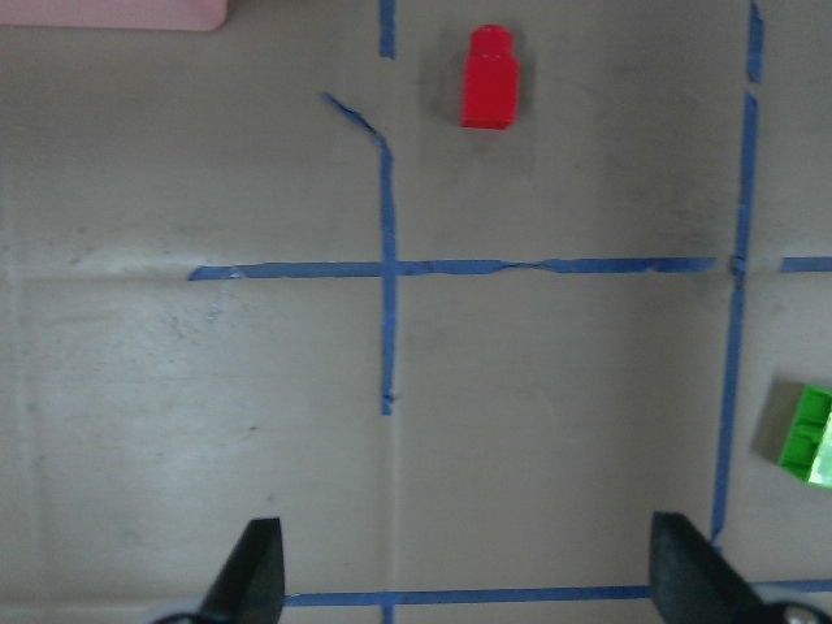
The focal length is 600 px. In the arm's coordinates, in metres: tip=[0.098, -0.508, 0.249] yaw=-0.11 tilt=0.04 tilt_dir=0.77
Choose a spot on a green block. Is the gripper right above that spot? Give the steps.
Green block: pixel (807, 454)
Where the gripper would land: (427, 366)
Offset right in the picture: about 0.264 m
Offset up in the picture: about -0.069 m
Picture right, in the arm's axes = (cos(yaw), sin(yaw)) = (cos(-0.11), sin(-0.11)) = (0.994, -0.110)
Picture up, in the arm's axes = (-sin(yaw), cos(yaw)) = (0.110, 0.994)
Move = offset right * picture right + offset up * picture up = 0.264 * (0.994, -0.110) + (-0.069) * (0.110, 0.994) = (0.255, -0.098) m
Target = tip + move = (0.098, -0.508) + (0.255, -0.098) = (0.353, -0.606) m
Length of the move = sqrt(0.255^2 + (-0.098)^2) = 0.273 m
Lined up (within 0.02 m)? 0.273 >= 0.02, so no
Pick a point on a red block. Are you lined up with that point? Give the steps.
Red block: pixel (492, 68)
Where the gripper would land: (427, 366)
Offset right in the picture: about 0.041 m
Offset up in the picture: about 0.185 m
Picture right, in the arm's axes = (cos(yaw), sin(yaw)) = (cos(-0.11), sin(-0.11)) = (0.994, -0.110)
Picture up, in the arm's axes = (-sin(yaw), cos(yaw)) = (0.110, 0.994)
Move = offset right * picture right + offset up * picture up = 0.041 * (0.994, -0.110) + 0.185 * (0.110, 0.994) = (0.061, 0.179) m
Target = tip + move = (0.098, -0.508) + (0.061, 0.179) = (0.159, -0.329) m
Length of the move = sqrt(0.061^2 + 0.179^2) = 0.189 m
Lined up (within 0.02 m)? 0.189 >= 0.02, so no
